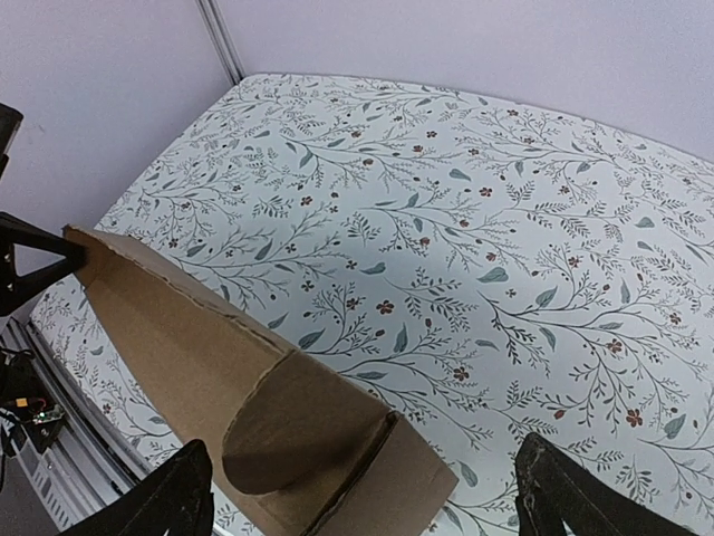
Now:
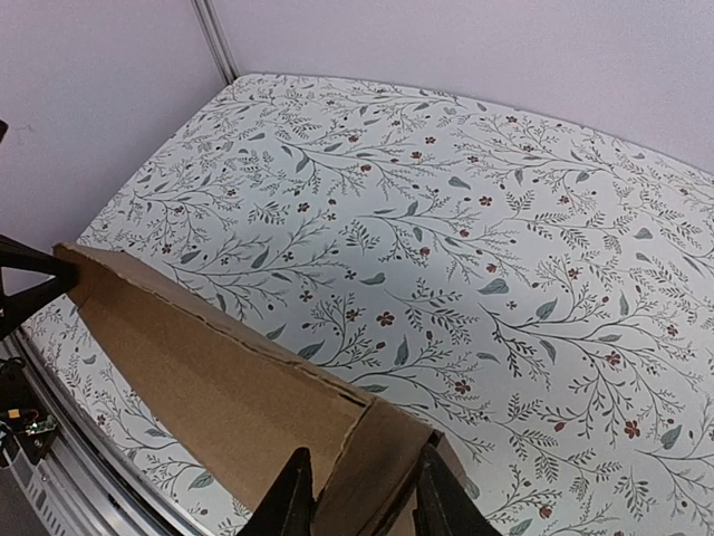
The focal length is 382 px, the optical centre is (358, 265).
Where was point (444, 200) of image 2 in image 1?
[445, 191]
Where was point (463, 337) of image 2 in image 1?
[462, 325]
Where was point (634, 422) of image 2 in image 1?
[636, 411]
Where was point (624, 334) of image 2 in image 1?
[625, 322]
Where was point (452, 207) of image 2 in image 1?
[452, 198]
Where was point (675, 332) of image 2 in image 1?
[678, 320]
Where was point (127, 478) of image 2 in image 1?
[131, 466]
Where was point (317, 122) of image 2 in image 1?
[321, 119]
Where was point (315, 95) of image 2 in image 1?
[319, 93]
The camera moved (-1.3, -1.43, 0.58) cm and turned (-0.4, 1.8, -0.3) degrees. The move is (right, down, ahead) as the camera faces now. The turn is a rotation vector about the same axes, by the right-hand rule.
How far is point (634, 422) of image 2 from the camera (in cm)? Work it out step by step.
In image 1: (636, 411)
Lens distortion: too large to triangulate
Depth ~ 27.8 cm
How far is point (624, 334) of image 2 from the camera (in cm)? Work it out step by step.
In image 1: (625, 322)
Lens distortion: too large to triangulate
Depth ~ 32.9 cm
